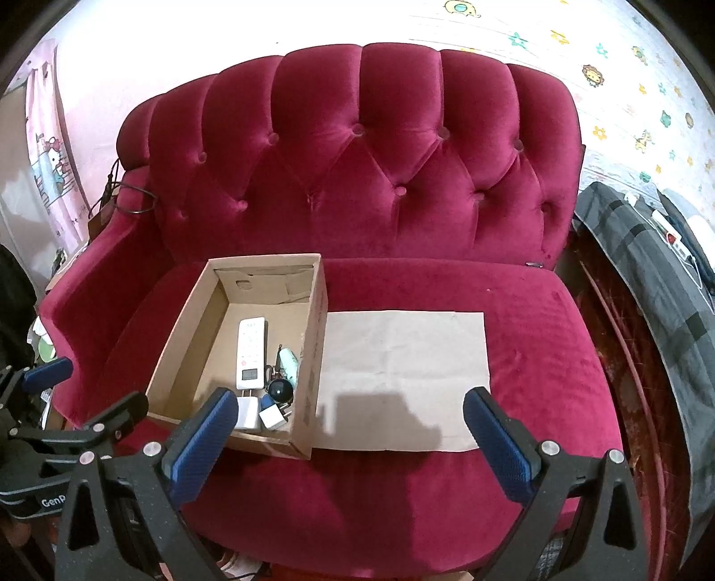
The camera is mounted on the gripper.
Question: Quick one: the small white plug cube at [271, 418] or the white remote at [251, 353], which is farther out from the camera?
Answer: white remote

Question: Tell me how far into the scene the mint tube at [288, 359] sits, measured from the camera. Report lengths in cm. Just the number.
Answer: 41.2

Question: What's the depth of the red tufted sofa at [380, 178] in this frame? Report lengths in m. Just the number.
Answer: 0.514

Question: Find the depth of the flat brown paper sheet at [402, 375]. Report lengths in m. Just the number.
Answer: 0.411

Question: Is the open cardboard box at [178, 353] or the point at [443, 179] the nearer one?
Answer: open cardboard box at [178, 353]

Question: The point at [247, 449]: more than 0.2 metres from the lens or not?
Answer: Yes.

